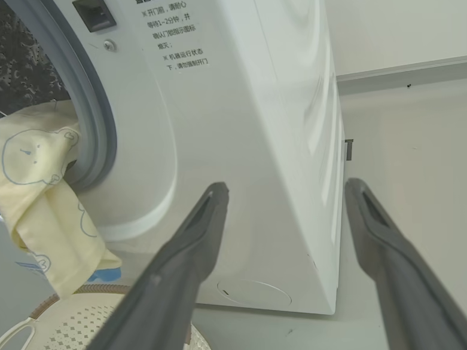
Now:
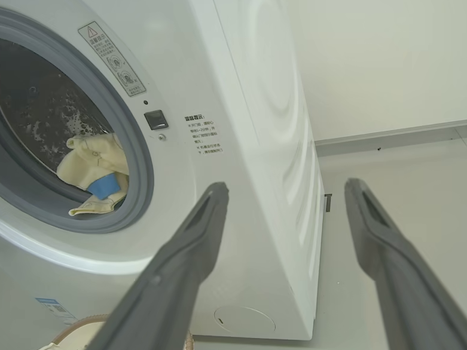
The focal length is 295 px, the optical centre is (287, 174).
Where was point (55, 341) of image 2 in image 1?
[33, 316]
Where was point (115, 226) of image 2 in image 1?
[75, 185]
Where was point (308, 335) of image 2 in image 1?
[331, 309]
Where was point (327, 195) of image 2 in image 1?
[348, 140]
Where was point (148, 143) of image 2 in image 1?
[92, 59]
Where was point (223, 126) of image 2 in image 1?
[204, 13]
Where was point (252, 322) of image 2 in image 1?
[263, 295]
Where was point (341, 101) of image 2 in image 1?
[368, 23]
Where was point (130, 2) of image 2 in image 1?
out of view
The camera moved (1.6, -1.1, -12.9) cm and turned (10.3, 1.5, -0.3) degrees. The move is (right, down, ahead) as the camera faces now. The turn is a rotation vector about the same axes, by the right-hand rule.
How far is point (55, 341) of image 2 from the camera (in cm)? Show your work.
In image 1: (33, 316)
Lens distortion: too large to triangulate
Estimated depth ≈ 50.8 cm
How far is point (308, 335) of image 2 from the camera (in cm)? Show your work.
In image 1: (331, 309)
Lens distortion: small
Without the rotation = (331, 309) rotated by (-10.3, -1.5, 0.3) degrees = (327, 379)
Shift in y = 379 − 335 = 44 px
Pixels from centre = 379 − 174 = 205 px
Depth = (focal length × move down − pixels from centre × move ahead) ÷ shift = (295 × (-1.1) − 205 × (-12.9)) ÷ 44 = (-324.5 − (-2644.5)) ÷ 44 = 2320 ÷ 44 = 52.7 cm
